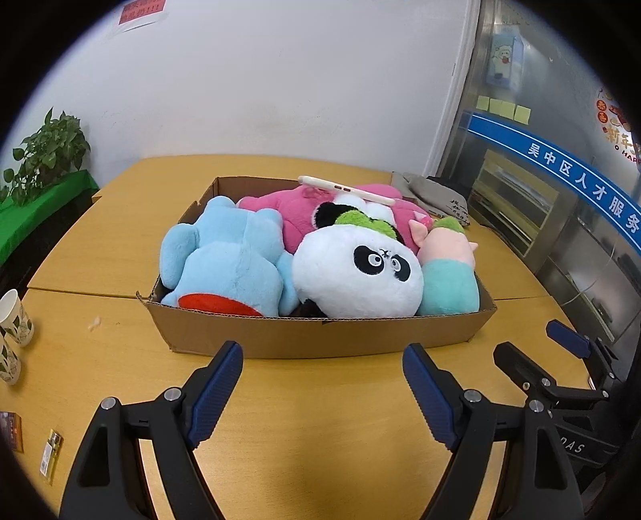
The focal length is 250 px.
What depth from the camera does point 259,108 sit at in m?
0.758

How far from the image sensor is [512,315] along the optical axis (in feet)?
1.387

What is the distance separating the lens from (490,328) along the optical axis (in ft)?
1.247

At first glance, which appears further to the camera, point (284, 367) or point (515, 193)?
point (515, 193)

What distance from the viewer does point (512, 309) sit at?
1.430 ft

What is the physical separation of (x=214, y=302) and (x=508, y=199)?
3.413 feet

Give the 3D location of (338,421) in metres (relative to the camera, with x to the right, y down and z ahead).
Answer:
(0.019, 0.161, 0.230)

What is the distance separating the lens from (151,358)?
20.7 cm

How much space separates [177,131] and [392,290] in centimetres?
99.2

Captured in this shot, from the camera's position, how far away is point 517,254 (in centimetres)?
70.9

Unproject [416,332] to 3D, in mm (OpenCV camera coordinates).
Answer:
(115, 72, 273)

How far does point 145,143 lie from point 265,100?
53.5 cm

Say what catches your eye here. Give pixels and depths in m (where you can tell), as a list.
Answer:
- white phone (343, 188)
- shallow cardboard box (321, 340): 0.247 m
- panda plush (357, 272): 0.239 m
- light blue plush (224, 260): 0.215 m
- pink-and-teal plush (449, 276): 0.300 m
- yellow wooden bench (321, 420): 0.227 m

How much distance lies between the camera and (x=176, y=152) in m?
0.788

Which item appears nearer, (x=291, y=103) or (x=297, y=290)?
(x=297, y=290)

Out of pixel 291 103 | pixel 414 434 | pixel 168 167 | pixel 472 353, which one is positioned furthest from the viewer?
pixel 291 103

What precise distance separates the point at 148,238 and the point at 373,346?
0.399 meters

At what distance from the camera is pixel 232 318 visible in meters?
0.200
